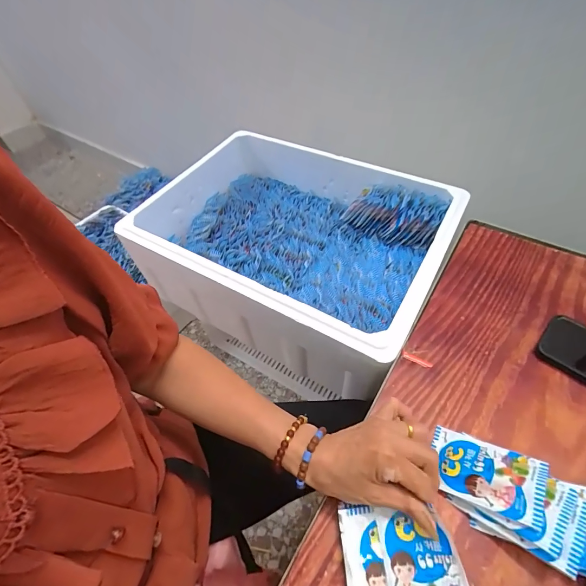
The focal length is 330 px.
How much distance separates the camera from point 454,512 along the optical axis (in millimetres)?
336

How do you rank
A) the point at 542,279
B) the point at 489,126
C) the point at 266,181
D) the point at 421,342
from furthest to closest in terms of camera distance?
the point at 266,181
the point at 489,126
the point at 542,279
the point at 421,342

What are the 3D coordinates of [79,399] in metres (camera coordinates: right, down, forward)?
(-0.133, 0.066, 0.204)

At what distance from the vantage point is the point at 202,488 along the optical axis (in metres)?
0.400

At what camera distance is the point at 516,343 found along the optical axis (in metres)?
0.447

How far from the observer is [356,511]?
1.029ft

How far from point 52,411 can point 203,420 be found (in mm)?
185

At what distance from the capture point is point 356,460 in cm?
29.8

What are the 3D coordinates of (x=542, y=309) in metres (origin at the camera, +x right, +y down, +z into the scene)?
(0.364, 0.024, 0.479)

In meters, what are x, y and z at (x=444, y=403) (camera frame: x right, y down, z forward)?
(0.187, 0.136, 0.404)

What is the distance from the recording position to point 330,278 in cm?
67.8

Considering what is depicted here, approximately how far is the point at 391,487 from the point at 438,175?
74.2 cm

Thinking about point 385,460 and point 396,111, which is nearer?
point 385,460

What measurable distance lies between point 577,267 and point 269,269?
21.07 inches

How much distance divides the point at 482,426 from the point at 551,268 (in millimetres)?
306

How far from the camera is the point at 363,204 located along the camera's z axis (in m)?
0.707

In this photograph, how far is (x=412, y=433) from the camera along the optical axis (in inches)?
12.76

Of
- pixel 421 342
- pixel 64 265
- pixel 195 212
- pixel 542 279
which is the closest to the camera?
pixel 64 265

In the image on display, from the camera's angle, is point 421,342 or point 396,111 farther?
point 396,111

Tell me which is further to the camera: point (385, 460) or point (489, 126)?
point (489, 126)

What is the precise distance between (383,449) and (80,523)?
0.772 ft

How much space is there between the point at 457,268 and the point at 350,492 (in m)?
0.398

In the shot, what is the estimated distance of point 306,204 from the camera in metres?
0.820
